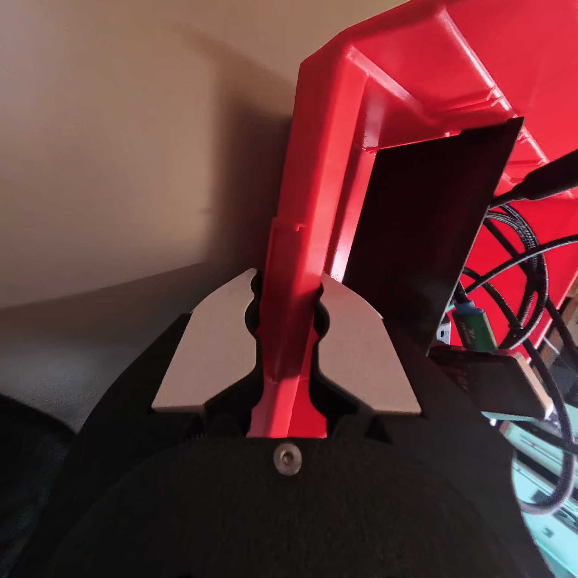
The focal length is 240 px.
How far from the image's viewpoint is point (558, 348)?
1159mm

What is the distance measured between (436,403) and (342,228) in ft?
0.432

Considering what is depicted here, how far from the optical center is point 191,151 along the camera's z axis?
0.112 metres

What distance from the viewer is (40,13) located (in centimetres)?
7.7

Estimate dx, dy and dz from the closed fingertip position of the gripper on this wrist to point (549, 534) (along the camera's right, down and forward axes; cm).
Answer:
(406.2, 383.9, 364.0)

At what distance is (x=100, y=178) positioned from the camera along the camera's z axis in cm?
9.8

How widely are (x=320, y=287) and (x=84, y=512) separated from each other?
97 mm

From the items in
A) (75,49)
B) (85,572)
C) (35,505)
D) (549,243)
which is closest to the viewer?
(85,572)

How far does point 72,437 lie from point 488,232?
38.8 cm

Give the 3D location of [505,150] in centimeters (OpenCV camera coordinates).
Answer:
(9.3, -6.0, 10.4)

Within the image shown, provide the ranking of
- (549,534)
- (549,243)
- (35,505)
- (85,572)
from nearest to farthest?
1. (85,572)
2. (35,505)
3. (549,243)
4. (549,534)

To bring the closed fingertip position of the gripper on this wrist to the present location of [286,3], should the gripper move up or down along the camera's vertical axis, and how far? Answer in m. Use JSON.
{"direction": "up", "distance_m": 0.125}

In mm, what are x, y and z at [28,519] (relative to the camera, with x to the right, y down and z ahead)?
(-116, 102, 108)

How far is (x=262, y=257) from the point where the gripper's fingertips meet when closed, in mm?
21

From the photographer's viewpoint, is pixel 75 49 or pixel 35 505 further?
pixel 35 505

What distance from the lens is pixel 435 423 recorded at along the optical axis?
0.060 m

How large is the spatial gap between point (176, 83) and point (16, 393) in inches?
5.92

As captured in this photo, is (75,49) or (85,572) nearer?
(85,572)

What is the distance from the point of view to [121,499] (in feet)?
0.142

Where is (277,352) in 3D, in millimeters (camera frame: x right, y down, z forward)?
(-6, 31, 118)

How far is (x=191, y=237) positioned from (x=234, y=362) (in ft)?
0.257

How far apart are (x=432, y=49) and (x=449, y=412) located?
0.352 ft

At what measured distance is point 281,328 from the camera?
115mm

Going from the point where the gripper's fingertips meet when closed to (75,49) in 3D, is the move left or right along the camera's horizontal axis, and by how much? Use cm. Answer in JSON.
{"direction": "left", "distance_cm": 7.2}

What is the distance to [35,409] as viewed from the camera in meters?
0.112

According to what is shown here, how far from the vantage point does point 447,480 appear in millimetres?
50
